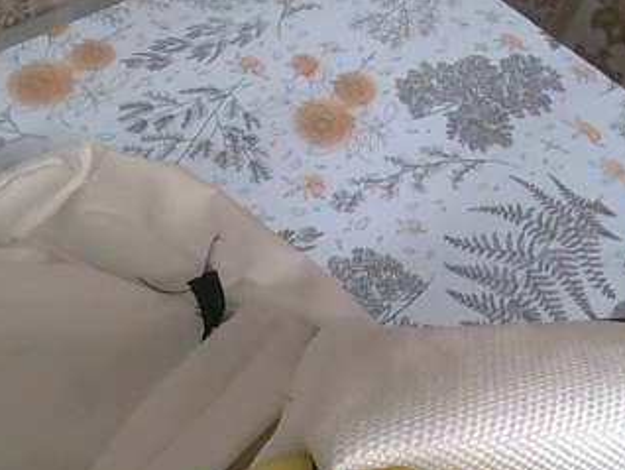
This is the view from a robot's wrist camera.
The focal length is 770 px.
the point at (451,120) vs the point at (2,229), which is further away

the point at (451,120)

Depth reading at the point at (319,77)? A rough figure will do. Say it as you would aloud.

fifty-two centimetres

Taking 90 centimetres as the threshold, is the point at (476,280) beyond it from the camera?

no

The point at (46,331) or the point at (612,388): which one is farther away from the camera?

the point at (46,331)

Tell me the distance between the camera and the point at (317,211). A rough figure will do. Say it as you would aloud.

forty-five centimetres

